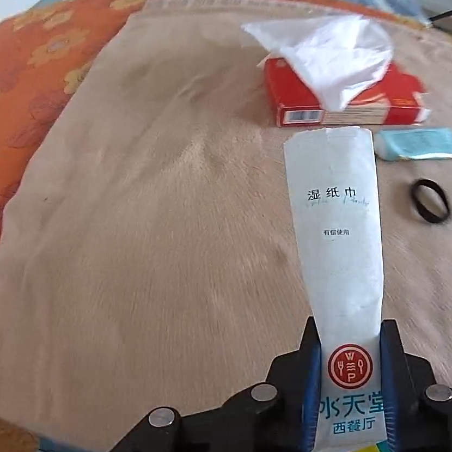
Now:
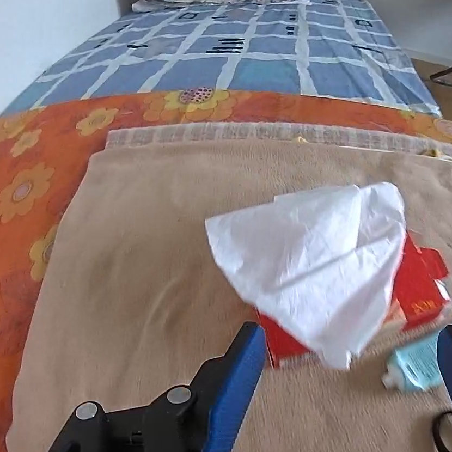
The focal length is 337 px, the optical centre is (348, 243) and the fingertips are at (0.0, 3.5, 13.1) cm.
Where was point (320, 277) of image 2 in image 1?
[327, 51]
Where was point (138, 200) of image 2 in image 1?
[173, 36]
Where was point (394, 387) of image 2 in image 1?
[376, 154]
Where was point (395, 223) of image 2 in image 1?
[383, 46]
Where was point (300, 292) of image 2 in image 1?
[312, 53]
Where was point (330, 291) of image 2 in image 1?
[332, 62]
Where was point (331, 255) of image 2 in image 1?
[336, 44]
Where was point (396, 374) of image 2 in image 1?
[379, 144]
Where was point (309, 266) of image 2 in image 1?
[319, 44]
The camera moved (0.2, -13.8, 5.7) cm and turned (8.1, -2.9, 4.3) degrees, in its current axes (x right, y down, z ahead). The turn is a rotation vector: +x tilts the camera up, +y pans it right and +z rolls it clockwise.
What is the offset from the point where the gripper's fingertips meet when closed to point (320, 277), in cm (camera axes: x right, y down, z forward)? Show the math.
In image 1: (327, 51)
Lens distortion: too large to triangulate
Depth by eye: about 20.4 cm
Right of the camera = (x - centre x) * depth / focal length = (320 - 348) * 20.4 / 337 = -1.7 cm
Down from the camera = (y - centre y) * depth / focal length = (277 - 243) * 20.4 / 337 = 2.1 cm
Offset = (right, down, depth) - fingertips = (-1.7, 2.1, 20.4) - (0.0, 3.5, 13.1) = (-1.7, -1.4, 7.3) cm
Would the fingertips close on that exact spot? no
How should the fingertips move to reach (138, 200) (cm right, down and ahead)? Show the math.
In image 1: (173, 36)
Lens distortion: too large to triangulate
Depth by eye: about 27.7 cm
Right of the camera: about -20.3 cm
Down from the camera: about -4.1 cm
Offset = (right, down, depth) - fingertips = (-20.3, -4.1, 27.7) - (0.0, 3.5, 13.1) = (-20.3, -7.6, 14.6) cm
Would the fingertips close on that exact spot? no
